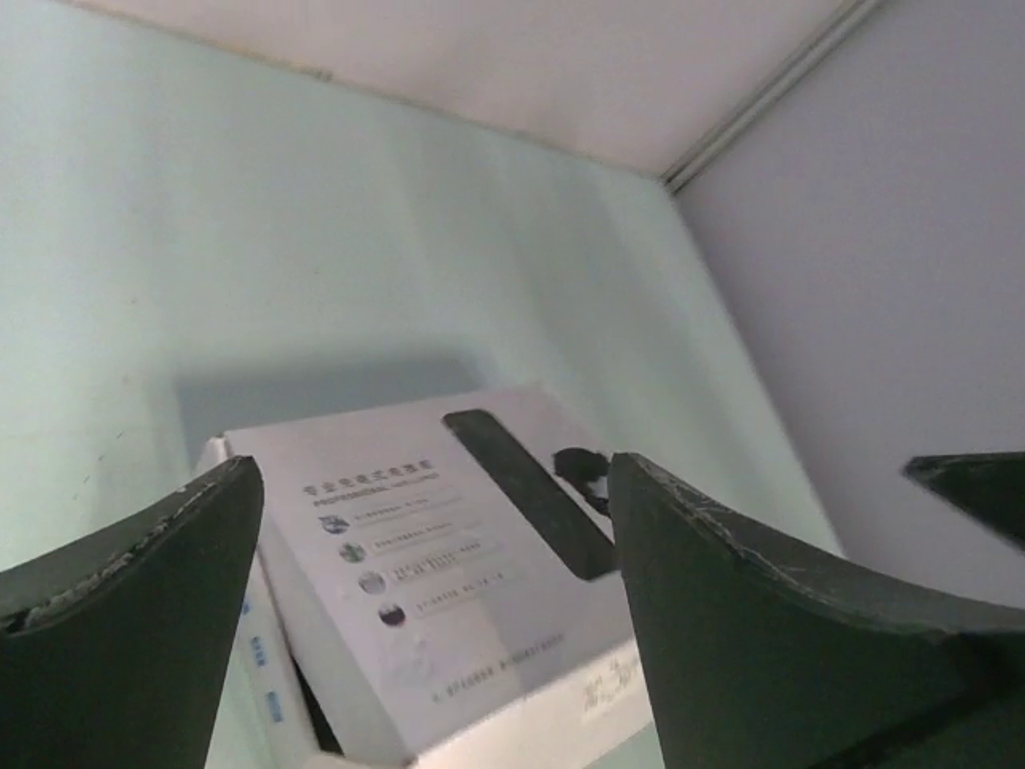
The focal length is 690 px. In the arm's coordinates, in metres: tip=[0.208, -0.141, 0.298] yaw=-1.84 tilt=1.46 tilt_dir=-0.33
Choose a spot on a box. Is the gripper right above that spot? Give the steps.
Box: pixel (438, 601)
Where the gripper would land: (165, 682)
Error right in the image ≈ 0.107 m
Error up in the image ≈ 0.032 m
Image right, in the arm's axes = (cos(yaw), sin(yaw)) = (cos(-1.84), sin(-1.84)) = (-0.266, -0.964)
Image up, in the arm's axes = (-sin(yaw), cos(yaw)) = (0.964, -0.266)
Move = error right × image right + error up × image up = 0.107 × (-0.266, -0.964) + 0.032 × (0.964, -0.266) = (0.002, -0.112) m
Target = tip + move = (0.208, -0.141) + (0.002, -0.112) = (0.210, -0.253) m
Length of the move = √(0.002² + (-0.112)²) = 0.112 m
Lined up (within 0.02 m)? 0.112 ≥ 0.02, so no
